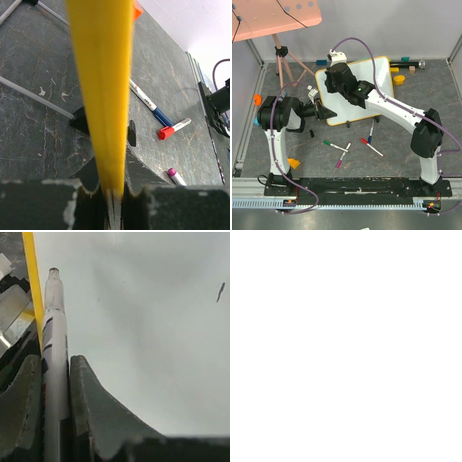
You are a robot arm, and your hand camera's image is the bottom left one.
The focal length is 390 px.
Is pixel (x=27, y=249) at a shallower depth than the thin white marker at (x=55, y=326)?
No.
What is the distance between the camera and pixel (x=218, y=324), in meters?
About 0.215 m.
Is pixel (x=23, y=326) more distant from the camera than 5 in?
Yes.
